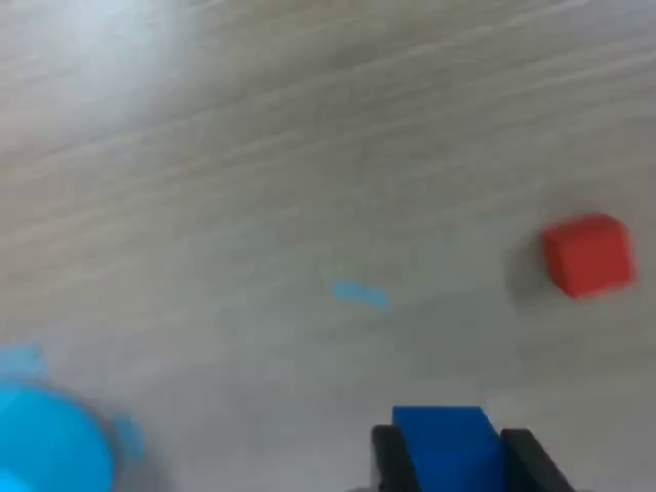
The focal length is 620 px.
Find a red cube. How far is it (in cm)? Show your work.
Location: (586, 248)
Opposite edges: (548, 266), (628, 243)
Apparent size = sqrt((628 - 548)^2 + (266 - 243)^2) = 83 px
Actual size ≈ 3.3 cm
Depth = focal length * actual size / apparent size = 620 * 3.3 / 83 = 24.7 cm
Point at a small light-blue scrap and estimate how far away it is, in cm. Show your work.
Location: (346, 289)
Opposite edges: (333, 287), (385, 298)
Apparent size = sqrt((385 - 333)^2 + (298 - 287)^2) = 53 px
Actual size ≈ 2.3 cm
Depth = focal length * actual size / apparent size = 620 * 2.3 / 53 = 26.9 cm
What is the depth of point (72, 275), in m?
0.266
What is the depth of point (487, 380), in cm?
28.5
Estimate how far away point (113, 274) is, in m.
0.266
